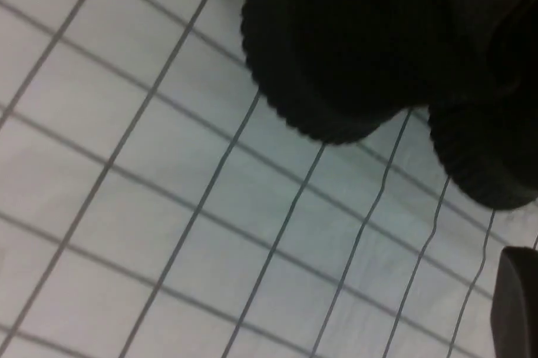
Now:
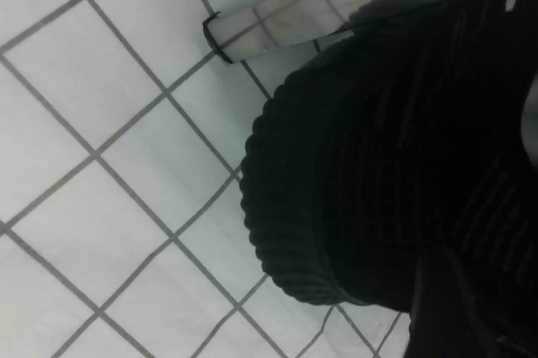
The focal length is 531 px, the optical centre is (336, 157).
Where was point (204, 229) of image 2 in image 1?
[256, 129]
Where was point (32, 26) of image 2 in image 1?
[72, 13]
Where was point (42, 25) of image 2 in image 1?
[78, 10]
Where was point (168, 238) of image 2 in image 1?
[229, 143]
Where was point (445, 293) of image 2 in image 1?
on the gripper
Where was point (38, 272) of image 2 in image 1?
[145, 187]
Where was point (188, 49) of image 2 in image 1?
out of view
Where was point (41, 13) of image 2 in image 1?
[75, 2]
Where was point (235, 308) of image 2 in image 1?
[302, 186]
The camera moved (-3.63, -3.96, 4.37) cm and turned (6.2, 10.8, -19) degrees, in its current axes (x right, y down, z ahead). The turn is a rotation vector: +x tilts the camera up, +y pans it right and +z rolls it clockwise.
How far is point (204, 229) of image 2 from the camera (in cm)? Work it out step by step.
In image 1: (256, 129)
Lens distortion: small
Without the rotation = (256, 129) rotated by (-6.2, -10.8, 19) degrees = (156, 143)
Disparity in y = 143 - 229 = -86 px
Pixels from centre = 143 - 157 = -14 px
Depth = (focal length * move down - pixels from centre * move ahead) / disparity = (531 * (-3.96) - (-14) * 4.37) / (-86) = (-2102.76 - (-61.18)) / (-86) = -2041.58 / (-86) = 23.7 cm
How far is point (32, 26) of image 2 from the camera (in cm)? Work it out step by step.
In image 1: (72, 13)
Lens distortion: small
Without the rotation = (72, 13) rotated by (-6.2, -10.8, 19) degrees = (6, -40)
Disparity in y = -40 - 26 = -66 px
Pixels from centre = -40 - 157 = -197 px
Depth = (focal length * move down - pixels from centre * move ahead) / disparity = (531 * (-3.96) - (-197) * 4.37) / (-66) = (-2102.76 - (-860.89)) / (-66) = -1241.87 / (-66) = 18.8 cm
